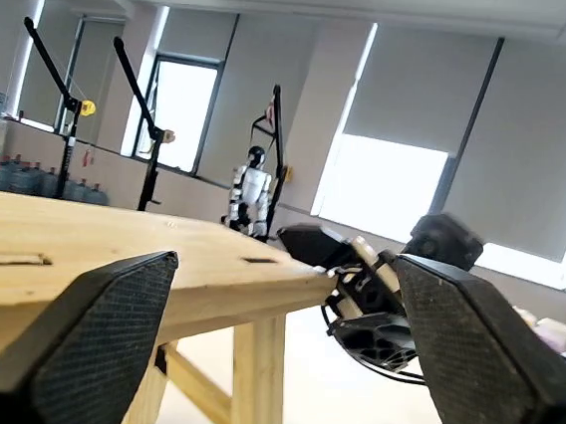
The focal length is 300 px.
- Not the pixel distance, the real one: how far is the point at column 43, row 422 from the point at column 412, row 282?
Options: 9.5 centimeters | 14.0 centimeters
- 9.5 centimeters
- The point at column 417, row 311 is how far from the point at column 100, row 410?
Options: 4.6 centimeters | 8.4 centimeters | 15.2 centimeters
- 8.4 centimeters
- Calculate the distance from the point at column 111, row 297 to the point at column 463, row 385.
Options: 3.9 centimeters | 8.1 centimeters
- 8.1 centimeters
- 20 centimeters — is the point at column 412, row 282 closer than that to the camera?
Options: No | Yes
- Yes
